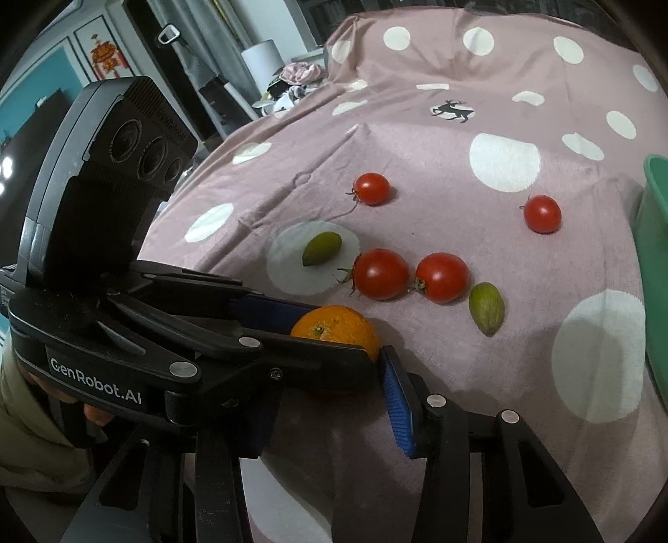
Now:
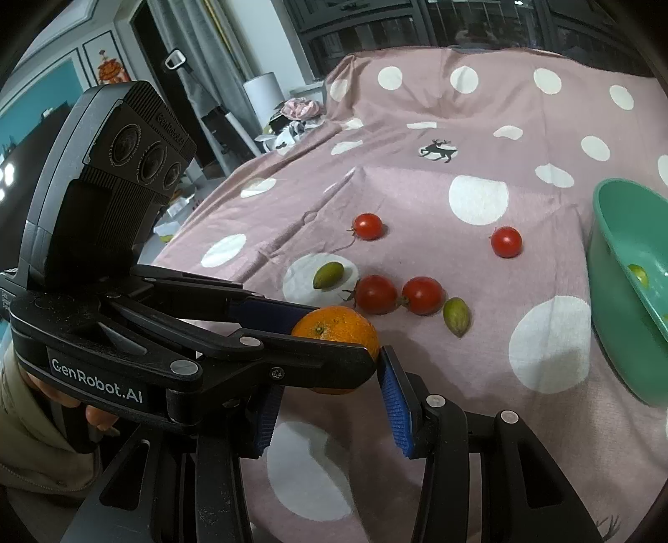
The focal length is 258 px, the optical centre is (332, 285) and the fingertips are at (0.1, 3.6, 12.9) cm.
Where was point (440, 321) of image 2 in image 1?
[465, 313]
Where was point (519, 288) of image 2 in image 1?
[561, 275]
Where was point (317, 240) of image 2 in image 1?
[310, 206]
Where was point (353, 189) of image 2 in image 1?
[356, 147]
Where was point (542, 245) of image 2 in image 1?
[584, 223]
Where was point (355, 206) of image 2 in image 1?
[357, 167]
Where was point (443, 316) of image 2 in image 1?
[469, 307]
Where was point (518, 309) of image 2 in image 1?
[562, 303]
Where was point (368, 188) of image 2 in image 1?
[374, 146]
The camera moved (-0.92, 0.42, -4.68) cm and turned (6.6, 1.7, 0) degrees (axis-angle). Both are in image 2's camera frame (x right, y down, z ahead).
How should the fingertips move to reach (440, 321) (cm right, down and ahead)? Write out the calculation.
Match in image 1: (465, 313)
Lens distortion: noticeable, but triangulation still works here
Without the rotation = (465, 313) rotated by (-6.6, -1.7, 0) degrees = (458, 343)
Disparity in y = 343 - 321 = 22 px
Pixels from centre = 343 - 285 = 58 px
Depth = (focal length × move down - pixels from centre × move ahead) / disparity = (258 × 0.42 - 58 × (-4.68)) / 22 = (108.36 - (-271.44)) / 22 = 379.8 / 22 = 17.3 cm
Right of the camera ≈ 7.8 cm
Down from the camera ≈ 2.5 cm
From the fingertips = (right, down, depth) - fingertips = (7.8, 2.5, 17.3) - (0.1, 3.6, 12.9) = (7.7, -1.1, 4.4) cm
Between the fingers? no
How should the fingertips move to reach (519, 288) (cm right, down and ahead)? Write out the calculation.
Match in image 1: (561, 275)
Lens distortion: too large to triangulate
Estimated depth ≈ 15.9 cm
Right of the camera ≈ 14.2 cm
Down from the camera ≈ 0.2 cm
From the fingertips = (right, down, depth) - fingertips = (14.2, 0.2, 15.9) - (0.1, 3.6, 12.9) = (14.1, -3.4, 3.0) cm
Between the fingers? no
